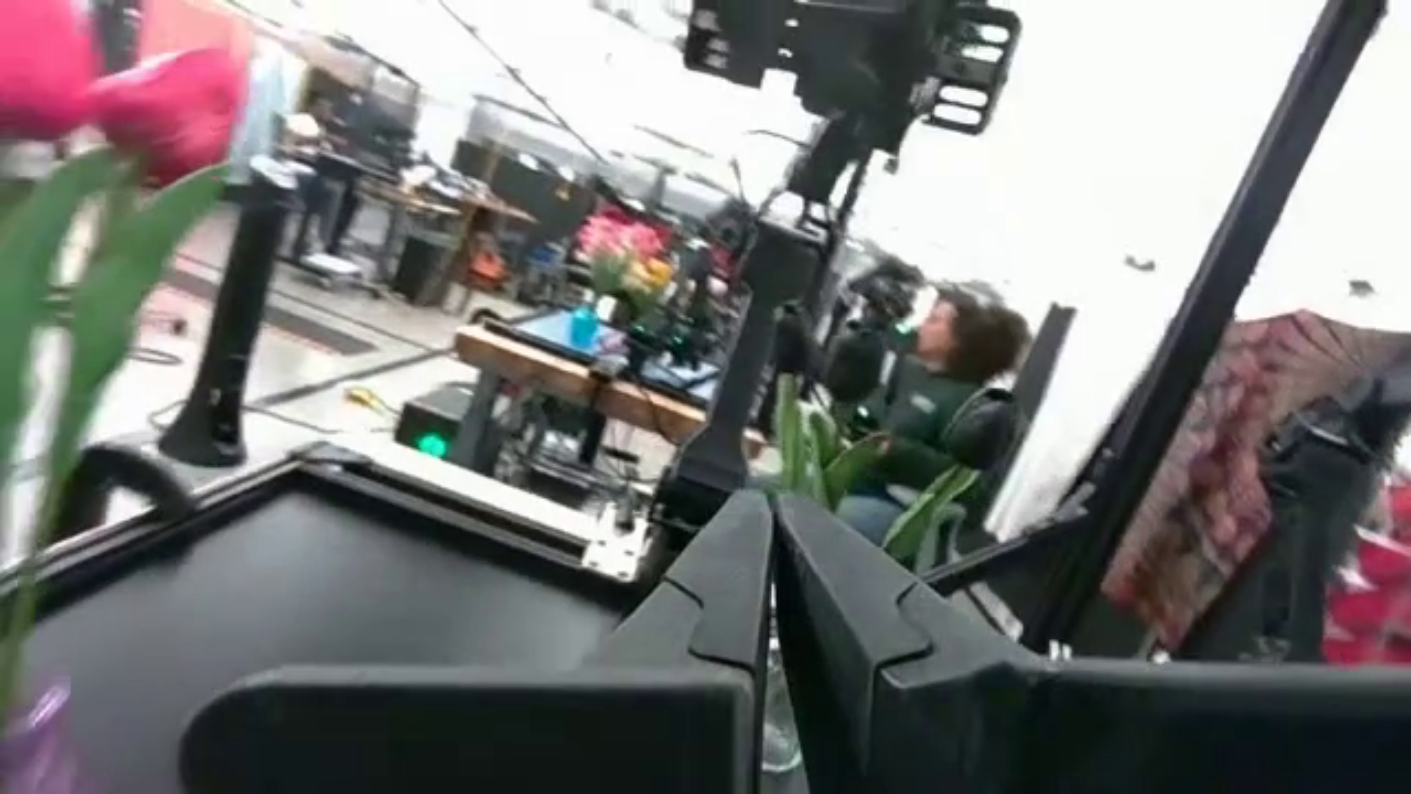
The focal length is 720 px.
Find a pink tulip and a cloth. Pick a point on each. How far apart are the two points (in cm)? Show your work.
Pink tulip: pixel (47, 43), depth: about 20.4 cm
Cloth: pixel (1290, 356), depth: about 248.6 cm
Gap in the image plane: about 223.6 cm
Depth gap = 248.6 - 20.4 = 228.2 cm
Distance = sqrt(gap in the image plane^2 + depth gap^2) = sqrt(223.6^2 + 228.2^2) = 319.5 cm
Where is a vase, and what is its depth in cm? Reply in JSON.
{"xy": [36, 750], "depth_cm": 21.0}
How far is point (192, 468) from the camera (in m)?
2.33
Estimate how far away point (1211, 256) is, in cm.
62.0
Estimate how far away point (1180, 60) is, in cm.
346.9
